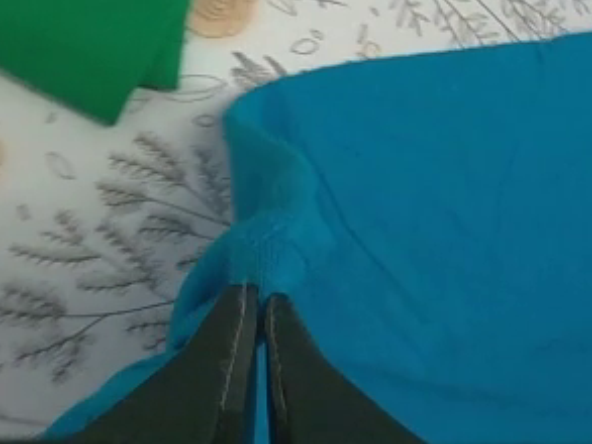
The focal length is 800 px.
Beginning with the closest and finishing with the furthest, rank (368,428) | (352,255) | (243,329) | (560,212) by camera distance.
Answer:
(368,428)
(243,329)
(352,255)
(560,212)

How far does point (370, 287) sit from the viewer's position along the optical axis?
257mm

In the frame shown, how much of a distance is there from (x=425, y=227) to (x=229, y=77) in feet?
0.263

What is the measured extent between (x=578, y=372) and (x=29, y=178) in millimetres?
193

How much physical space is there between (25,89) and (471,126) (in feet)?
0.479

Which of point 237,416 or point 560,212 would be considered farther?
point 560,212

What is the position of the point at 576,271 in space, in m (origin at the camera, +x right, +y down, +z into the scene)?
(0.097, 0.017, 0.278)

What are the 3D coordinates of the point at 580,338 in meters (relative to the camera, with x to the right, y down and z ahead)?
(0.098, 0.040, 0.278)

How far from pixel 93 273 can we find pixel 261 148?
6.4 cm

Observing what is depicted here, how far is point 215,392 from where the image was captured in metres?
0.094

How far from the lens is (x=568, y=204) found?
279 millimetres

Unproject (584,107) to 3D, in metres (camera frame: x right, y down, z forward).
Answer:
(0.102, -0.041, 0.285)

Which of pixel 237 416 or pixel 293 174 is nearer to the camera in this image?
pixel 237 416

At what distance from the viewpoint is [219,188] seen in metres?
0.251

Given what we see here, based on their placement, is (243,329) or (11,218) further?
(11,218)

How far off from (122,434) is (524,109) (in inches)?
8.97

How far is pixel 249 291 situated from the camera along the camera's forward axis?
0.144 metres

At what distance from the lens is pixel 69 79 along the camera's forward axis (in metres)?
0.229

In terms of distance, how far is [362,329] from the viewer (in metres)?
0.256

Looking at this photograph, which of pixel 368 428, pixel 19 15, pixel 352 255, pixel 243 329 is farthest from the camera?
pixel 352 255

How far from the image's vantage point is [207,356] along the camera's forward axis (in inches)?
4.24

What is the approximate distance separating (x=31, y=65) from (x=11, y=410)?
0.102m

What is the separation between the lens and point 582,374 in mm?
276
